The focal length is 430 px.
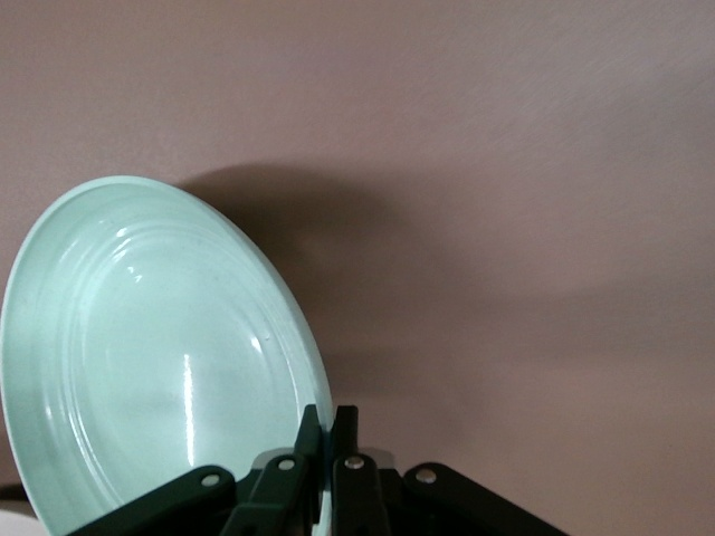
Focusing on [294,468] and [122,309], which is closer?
[294,468]

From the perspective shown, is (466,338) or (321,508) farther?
(466,338)

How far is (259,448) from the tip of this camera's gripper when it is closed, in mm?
64

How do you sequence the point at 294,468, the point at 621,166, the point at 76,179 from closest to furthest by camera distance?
the point at 294,468 < the point at 621,166 < the point at 76,179

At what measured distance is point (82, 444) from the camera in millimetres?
231

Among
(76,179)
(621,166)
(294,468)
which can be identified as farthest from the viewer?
(76,179)

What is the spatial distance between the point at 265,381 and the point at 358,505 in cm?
11.7

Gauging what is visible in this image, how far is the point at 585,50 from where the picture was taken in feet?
0.607

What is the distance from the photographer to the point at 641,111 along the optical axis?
0.187m

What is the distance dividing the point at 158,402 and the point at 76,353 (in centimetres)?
5.3

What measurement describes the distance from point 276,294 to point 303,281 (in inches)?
3.78

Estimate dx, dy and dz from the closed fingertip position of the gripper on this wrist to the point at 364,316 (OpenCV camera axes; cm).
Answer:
(1.3, -3.4, 7.8)

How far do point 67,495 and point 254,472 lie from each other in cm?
17.1

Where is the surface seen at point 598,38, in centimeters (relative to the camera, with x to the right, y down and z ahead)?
(10.1, -9.9, 18.3)

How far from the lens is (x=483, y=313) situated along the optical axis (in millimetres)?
227

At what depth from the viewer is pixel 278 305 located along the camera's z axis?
15.1 cm

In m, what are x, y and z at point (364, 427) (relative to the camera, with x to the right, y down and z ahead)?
(0.003, 0.095, 0.259)

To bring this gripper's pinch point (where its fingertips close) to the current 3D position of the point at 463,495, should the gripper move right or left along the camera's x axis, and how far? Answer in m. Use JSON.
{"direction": "right", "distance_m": 0.035}

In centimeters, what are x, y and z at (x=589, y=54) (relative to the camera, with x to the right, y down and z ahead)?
(9.9, -9.3, 18.5)

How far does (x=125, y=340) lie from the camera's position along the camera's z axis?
221 mm

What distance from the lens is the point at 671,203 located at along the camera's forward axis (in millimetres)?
194

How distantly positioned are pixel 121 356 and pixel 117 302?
29mm

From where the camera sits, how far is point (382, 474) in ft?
0.376

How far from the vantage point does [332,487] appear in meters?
0.110

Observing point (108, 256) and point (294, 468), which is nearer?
point (294, 468)

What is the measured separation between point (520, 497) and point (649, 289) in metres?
0.138

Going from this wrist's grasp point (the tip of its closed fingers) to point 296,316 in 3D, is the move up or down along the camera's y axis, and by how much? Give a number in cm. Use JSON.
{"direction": "up", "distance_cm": 4.4}
